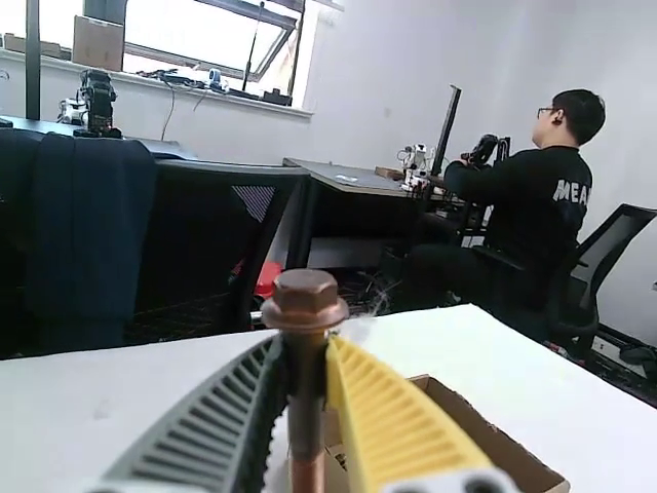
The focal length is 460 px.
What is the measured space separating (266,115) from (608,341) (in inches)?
79.78

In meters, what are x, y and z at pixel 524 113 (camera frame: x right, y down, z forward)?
(1.143, -0.797, 2.741)

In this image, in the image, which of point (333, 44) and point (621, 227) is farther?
point (333, 44)

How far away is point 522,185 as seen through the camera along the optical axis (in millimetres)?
1600

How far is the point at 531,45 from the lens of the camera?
268.4cm

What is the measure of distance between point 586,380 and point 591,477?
0.215 m

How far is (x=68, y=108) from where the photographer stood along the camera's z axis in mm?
1358

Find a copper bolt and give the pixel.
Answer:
(304,308)

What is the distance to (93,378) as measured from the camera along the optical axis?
1.469ft

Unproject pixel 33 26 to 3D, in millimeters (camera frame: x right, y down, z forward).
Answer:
(-769, -577, 1196)

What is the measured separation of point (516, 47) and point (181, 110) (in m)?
1.975

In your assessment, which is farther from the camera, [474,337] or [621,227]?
[621,227]

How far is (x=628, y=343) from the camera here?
7.416ft

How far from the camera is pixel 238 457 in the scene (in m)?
0.082

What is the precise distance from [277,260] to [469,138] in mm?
1408

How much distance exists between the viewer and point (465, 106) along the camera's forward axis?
2775mm

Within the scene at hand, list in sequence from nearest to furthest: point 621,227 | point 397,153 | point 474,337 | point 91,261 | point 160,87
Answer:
point 91,261 < point 474,337 < point 621,227 < point 160,87 < point 397,153

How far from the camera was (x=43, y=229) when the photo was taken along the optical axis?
478mm
